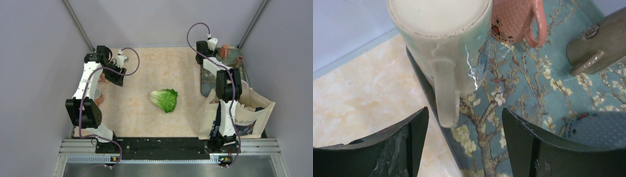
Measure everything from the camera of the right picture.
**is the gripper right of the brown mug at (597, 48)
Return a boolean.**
false

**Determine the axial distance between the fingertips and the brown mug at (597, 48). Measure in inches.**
Estimated 3.6 inches.

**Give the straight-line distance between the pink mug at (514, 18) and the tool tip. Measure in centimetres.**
14.1 centimetres away.

